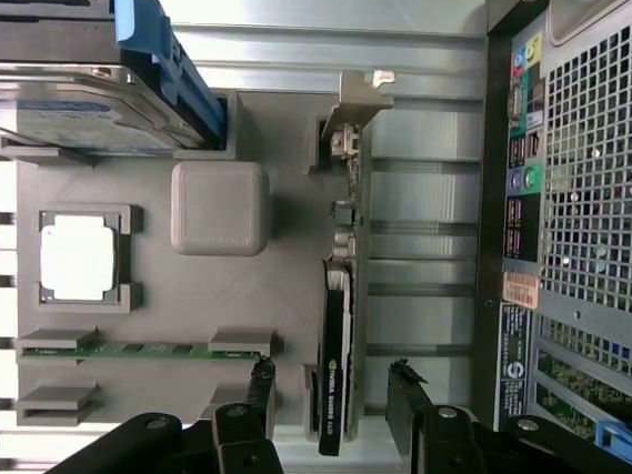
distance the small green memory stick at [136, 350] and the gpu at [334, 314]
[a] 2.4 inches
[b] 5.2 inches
[b]
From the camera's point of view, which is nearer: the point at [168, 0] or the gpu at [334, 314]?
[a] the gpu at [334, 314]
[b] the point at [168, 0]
[a]
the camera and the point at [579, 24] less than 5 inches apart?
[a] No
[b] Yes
[a]
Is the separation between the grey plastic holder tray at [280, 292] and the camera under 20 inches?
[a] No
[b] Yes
[b]
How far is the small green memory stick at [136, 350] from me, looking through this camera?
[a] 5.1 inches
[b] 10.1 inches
[b]
